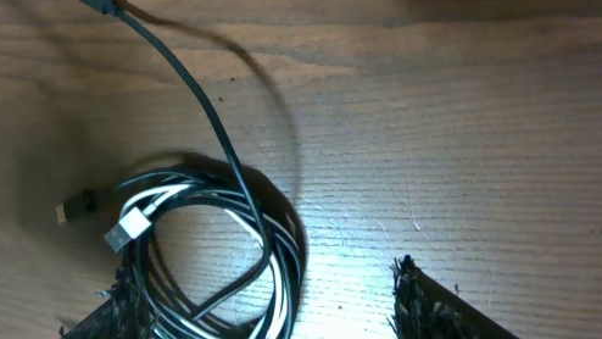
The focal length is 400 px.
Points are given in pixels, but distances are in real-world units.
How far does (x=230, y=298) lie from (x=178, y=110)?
12.0 cm

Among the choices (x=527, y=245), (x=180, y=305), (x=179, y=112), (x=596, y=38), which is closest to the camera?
(x=596, y=38)

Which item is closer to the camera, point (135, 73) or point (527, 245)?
point (527, 245)

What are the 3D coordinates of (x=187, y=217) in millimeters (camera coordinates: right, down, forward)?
(-71, 30, 240)

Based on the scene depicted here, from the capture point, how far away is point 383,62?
7.88 inches

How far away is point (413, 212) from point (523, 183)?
0.051 m

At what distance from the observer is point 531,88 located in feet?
0.619

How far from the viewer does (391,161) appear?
0.208m

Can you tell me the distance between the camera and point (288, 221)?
0.226 metres

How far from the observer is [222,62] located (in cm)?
21.8

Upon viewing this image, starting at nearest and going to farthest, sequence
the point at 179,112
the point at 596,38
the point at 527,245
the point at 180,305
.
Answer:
the point at 596,38 → the point at 527,245 → the point at 179,112 → the point at 180,305

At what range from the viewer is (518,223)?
0.657 feet

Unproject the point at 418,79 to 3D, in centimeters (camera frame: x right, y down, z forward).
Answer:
(5.7, -4.4, 19.8)

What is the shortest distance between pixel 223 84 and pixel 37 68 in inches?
5.36

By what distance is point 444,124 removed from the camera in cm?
19.9

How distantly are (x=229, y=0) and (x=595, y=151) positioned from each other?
0.623 ft

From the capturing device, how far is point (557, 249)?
199mm

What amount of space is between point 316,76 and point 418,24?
54mm

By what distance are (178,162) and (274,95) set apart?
0.073m

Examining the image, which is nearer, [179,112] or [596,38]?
[596,38]

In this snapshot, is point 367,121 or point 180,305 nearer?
point 367,121

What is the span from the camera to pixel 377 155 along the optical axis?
8.22 inches

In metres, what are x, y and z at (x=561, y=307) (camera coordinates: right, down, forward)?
(0.125, 0.067, 0.203)
